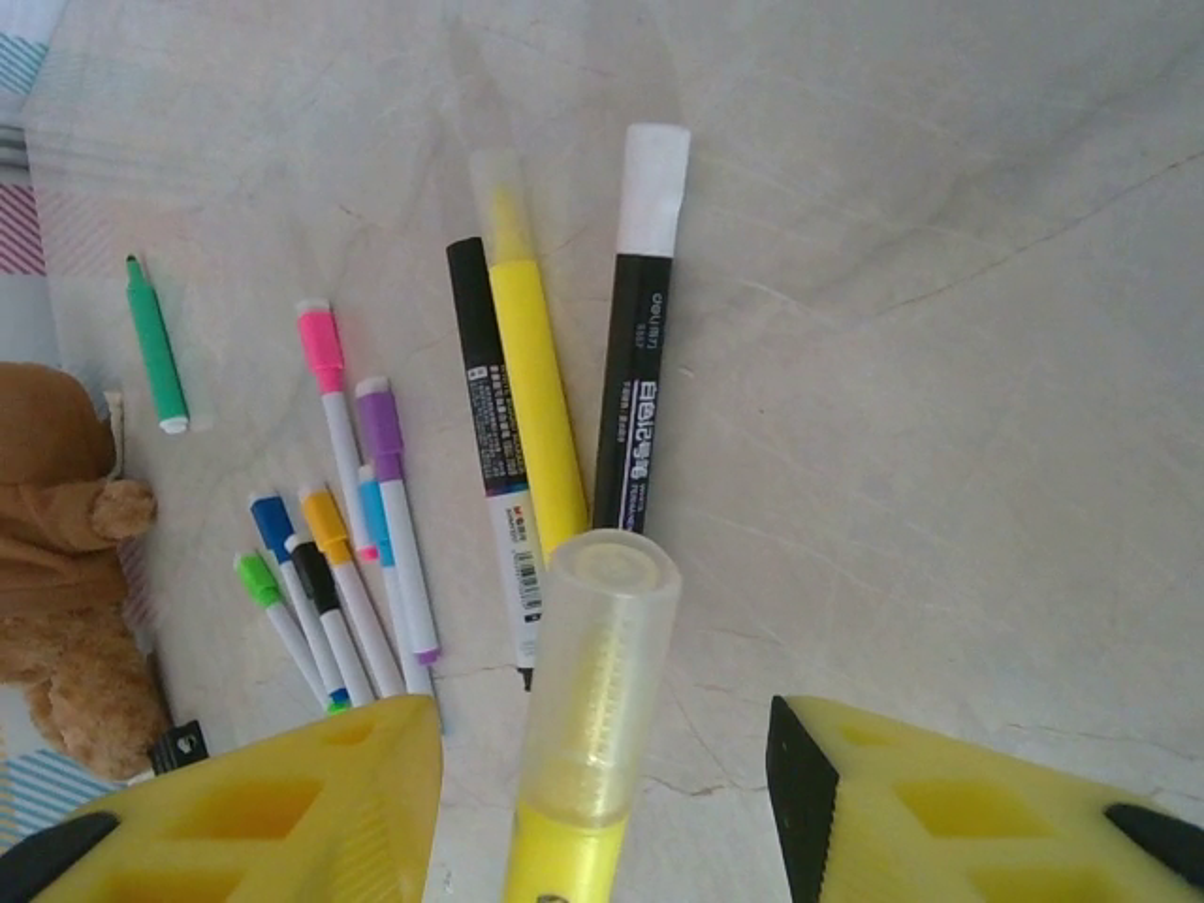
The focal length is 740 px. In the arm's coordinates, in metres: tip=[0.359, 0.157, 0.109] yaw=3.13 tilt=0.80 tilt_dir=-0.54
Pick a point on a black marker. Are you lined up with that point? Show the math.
Black marker: pixel (659, 149)
Spot straight below the gripper: (605, 732)
Gap right in the picture ≈ -0.057 m (measured parallel to the ground, though from here the point appears right of the landing spot)
Gap up in the picture ≈ 0.103 m
Picture right, in the arm's axes = (cos(yaw), sin(yaw)) = (cos(3.13), sin(3.13)) = (-1.000, 0.012)
Picture up, in the arm's axes = (-sin(yaw), cos(yaw)) = (-0.012, -1.000)
Move = gap right × picture right + gap up × picture up = -0.057 × (-1.000, 0.012) + 0.103 × (-0.012, -1.000) = (0.056, -0.104) m
Target = tip + move = (0.359, 0.157) + (0.056, -0.104) = (0.415, 0.053) m
Distance to move = √(0.056² + (-0.104)²) = 0.118 m
Lined up (within 0.02 m)? 0.118 ≥ 0.02, so no
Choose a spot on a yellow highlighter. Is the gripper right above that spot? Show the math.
Yellow highlighter: pixel (540, 412)
Spot straight below the gripper: (605, 732)
Gap right in the picture ≈ -0.100 m
Gap up in the picture ≈ 0.037 m
Picture right, in the arm's axes = (cos(yaw), sin(yaw)) = (cos(3.13), sin(3.13)) = (-1.000, 0.012)
Picture up, in the arm's axes = (-sin(yaw), cos(yaw)) = (-0.012, -1.000)
Move = gap right × picture right + gap up × picture up = -0.100 × (-1.000, 0.012) + 0.037 × (-0.012, -1.000) = (0.100, -0.038) m
Target = tip + move = (0.359, 0.157) + (0.100, -0.038) = (0.459, 0.119) m
Distance to move = √(0.100² + (-0.038)²) = 0.107 m
Lined up (within 0.02 m)? 0.107 ≥ 0.02, so no
